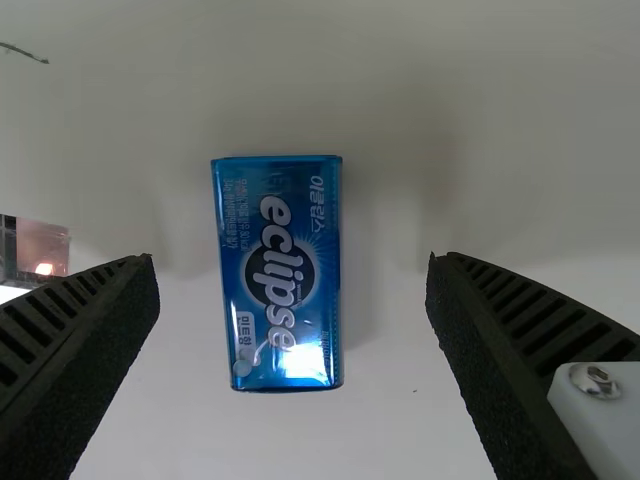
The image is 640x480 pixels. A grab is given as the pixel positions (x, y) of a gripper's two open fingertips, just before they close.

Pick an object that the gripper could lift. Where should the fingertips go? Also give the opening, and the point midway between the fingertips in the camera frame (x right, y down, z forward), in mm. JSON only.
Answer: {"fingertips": [[199, 266], [372, 264]], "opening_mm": 61, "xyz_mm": [-12, 9, 138]}

